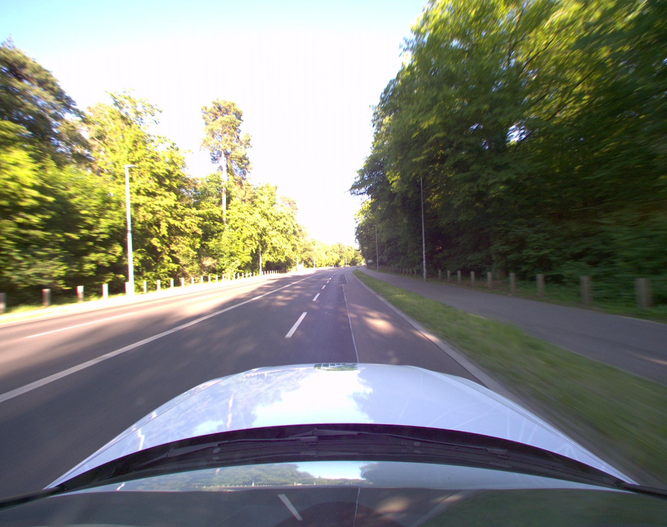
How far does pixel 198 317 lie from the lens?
8193 millimetres

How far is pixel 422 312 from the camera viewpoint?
8266mm

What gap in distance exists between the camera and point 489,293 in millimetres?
12004

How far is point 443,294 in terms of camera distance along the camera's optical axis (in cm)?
1250

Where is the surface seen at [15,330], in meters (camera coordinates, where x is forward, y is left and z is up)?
(6.76, 8.21, -1.71)

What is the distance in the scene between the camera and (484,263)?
59.8ft

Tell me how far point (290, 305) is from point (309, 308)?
3.19 ft

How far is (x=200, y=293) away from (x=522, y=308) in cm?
1610

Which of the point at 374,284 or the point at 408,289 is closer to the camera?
the point at 408,289

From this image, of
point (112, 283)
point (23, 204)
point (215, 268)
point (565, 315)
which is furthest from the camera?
point (215, 268)

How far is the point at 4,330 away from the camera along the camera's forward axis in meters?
6.85

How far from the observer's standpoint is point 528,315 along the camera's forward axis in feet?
23.3

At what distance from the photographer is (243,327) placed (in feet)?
22.2

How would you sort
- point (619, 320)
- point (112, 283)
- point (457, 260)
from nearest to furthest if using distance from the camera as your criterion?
point (619, 320), point (112, 283), point (457, 260)

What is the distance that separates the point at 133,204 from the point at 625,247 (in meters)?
27.5

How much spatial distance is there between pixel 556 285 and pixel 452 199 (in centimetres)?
636

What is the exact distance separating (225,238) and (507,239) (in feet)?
111

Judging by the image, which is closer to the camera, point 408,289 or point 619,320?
point 619,320

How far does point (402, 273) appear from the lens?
3606cm

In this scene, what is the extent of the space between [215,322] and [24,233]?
12.5m

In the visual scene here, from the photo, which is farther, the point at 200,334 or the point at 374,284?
the point at 374,284

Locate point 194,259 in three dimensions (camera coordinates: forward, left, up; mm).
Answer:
(26870, 14246, 407)

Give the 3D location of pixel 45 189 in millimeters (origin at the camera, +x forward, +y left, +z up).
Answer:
(12880, 14194, 3589)
